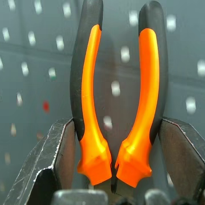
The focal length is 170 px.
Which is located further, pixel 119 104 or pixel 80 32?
pixel 119 104

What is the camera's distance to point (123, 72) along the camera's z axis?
0.402 feet

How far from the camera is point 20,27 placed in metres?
0.138

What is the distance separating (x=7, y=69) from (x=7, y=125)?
0.047 metres

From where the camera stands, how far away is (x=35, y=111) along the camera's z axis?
13.6cm

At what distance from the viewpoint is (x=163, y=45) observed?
0.089 metres

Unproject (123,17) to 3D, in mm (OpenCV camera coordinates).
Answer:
(15, -61, 120)

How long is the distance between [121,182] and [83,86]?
0.065 m

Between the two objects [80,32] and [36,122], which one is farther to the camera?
[36,122]

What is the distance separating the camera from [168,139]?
8.8cm

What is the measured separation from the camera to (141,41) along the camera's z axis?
92 mm

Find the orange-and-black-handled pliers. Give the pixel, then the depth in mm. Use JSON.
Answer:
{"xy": [149, 85], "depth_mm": 88}

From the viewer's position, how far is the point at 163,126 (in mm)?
92

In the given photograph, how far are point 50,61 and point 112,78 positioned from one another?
5.2cm

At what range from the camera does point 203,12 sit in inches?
4.28

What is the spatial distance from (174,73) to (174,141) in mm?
53

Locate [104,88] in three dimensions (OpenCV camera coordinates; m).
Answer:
(0.001, -0.010, 0.125)

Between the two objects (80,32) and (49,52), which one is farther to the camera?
(49,52)
